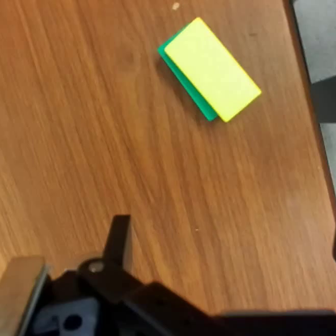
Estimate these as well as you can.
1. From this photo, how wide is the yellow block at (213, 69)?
About 2.8 centimetres across.
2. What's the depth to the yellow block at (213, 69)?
Roughly 23.2 centimetres from the viewpoint.
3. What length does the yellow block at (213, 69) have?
Maybe 6.0 centimetres.
